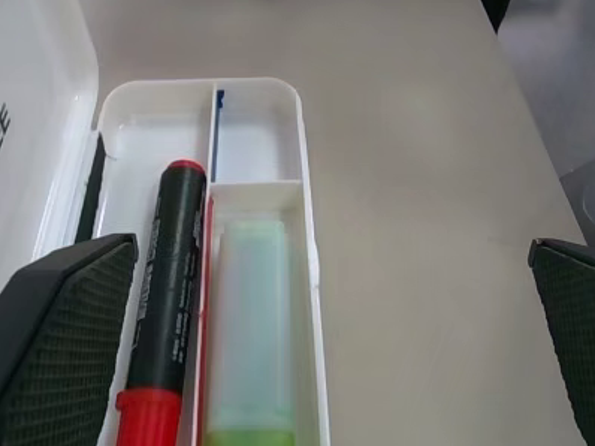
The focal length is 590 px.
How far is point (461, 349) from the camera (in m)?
0.20
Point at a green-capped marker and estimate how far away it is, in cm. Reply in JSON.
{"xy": [250, 442], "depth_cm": 16.6}
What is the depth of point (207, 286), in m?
0.20
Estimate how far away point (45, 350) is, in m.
0.07
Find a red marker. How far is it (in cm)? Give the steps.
Pixel: (157, 343)
Edge pixels: (136, 335), (188, 343)
Apparent span = √((188 - 136)² + (343 - 335)²) = 53 px
Physical span ≈ 1.6 cm
Distance = focal length × physical span / apparent span = 590 × 1.6 / 53 = 17.8 cm
